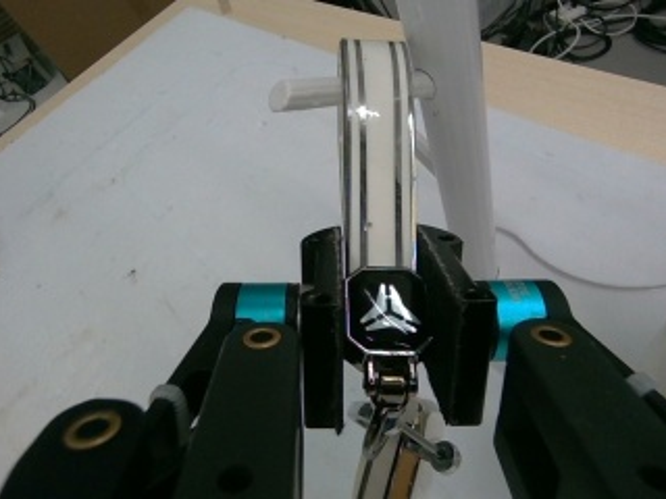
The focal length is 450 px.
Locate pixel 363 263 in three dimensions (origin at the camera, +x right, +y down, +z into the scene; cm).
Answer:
(0.6, 0.3, 9.3)

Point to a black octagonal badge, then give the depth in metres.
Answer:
[388, 312], 0.091 metres

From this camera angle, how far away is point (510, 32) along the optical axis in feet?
4.25

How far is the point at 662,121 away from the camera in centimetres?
27.3

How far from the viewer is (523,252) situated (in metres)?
0.23

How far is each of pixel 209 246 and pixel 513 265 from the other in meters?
0.20

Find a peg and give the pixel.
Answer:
[306, 96]

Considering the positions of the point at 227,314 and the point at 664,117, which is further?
the point at 664,117

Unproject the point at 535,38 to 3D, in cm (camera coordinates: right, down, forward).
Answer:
(56.7, -59.1, 125.9)

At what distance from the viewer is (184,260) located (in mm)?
314

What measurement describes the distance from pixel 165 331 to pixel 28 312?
0.13m

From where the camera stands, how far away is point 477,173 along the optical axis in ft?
0.52

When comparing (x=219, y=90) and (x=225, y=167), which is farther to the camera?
(x=219, y=90)

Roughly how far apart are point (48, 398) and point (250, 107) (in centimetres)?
26.7

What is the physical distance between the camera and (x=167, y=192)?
36.2 centimetres

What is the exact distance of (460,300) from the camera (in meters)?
0.08

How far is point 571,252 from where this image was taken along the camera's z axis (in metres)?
0.22

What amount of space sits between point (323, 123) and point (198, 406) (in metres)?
0.30

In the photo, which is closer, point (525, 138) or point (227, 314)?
point (227, 314)
